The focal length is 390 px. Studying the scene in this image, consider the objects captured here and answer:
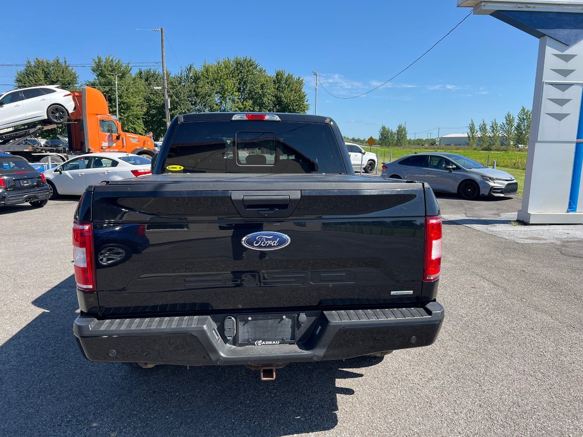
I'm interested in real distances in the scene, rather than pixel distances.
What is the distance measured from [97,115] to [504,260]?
19.9 meters

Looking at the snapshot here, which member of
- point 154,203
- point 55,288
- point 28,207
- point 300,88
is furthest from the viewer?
point 300,88

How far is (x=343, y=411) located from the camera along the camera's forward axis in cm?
270

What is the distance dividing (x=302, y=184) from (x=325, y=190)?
0.46 ft

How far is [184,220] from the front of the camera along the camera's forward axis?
2.18m

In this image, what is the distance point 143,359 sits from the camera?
225cm

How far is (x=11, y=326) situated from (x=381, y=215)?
157 inches

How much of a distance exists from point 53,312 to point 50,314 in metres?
0.06

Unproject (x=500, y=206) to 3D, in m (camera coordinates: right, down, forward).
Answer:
(6.46, -0.36, 12.16)

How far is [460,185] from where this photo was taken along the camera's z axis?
1372cm

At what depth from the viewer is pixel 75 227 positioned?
7.12 feet

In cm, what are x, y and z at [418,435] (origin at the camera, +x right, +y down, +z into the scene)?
(80, 136, 246)

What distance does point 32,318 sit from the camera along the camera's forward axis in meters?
4.23

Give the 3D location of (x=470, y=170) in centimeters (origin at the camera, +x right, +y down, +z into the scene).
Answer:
(613, -163, 1345)

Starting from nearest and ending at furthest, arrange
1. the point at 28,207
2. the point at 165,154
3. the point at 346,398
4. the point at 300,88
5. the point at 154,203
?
1. the point at 154,203
2. the point at 346,398
3. the point at 165,154
4. the point at 28,207
5. the point at 300,88

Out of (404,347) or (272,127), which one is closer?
(404,347)

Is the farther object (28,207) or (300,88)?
(300,88)

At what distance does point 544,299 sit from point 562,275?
1276 millimetres

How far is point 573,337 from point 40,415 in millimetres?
4604

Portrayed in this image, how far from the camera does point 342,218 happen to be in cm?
227

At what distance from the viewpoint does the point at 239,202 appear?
2178 mm

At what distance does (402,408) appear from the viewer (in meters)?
2.72

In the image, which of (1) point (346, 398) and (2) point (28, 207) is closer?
(1) point (346, 398)
